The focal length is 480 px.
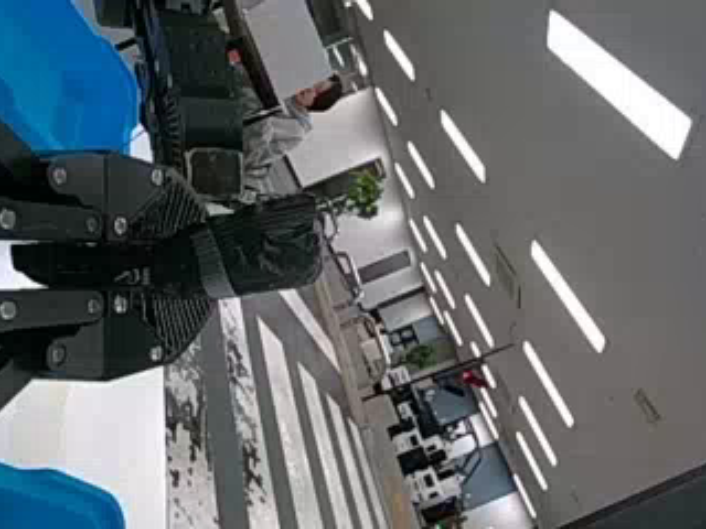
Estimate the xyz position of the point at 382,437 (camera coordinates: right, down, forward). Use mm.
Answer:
(468, 2711, 7483)

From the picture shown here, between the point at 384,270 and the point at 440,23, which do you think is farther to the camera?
the point at 384,270

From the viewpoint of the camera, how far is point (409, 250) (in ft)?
29.257

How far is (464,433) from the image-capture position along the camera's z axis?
381.29 inches

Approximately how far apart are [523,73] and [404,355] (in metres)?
6.134

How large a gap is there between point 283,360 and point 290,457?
106.3 cm

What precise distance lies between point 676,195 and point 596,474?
456.8 centimetres

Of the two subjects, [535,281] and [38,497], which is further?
[535,281]

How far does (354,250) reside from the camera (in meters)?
8.868

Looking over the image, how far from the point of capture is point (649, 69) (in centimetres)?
241.5

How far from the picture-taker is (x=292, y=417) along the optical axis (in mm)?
3854

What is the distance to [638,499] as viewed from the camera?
139.0 cm

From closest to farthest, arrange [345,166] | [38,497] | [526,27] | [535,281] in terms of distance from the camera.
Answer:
[38,497], [526,27], [535,281], [345,166]

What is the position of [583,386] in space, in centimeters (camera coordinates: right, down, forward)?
(249.5, 132.7, 510.5)

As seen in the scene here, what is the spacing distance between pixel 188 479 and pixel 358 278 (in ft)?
22.709

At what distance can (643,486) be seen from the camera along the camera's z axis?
457.2cm

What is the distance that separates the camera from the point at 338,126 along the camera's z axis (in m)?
8.383

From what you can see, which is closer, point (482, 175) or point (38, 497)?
point (38, 497)

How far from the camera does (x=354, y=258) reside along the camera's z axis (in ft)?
29.196

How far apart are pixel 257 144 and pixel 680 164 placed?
7.169ft

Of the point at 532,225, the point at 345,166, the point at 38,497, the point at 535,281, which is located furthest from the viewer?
the point at 345,166

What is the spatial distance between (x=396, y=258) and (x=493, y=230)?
10.048 ft

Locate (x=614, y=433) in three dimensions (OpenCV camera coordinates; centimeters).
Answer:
(266.0, 172.0, 478.4)
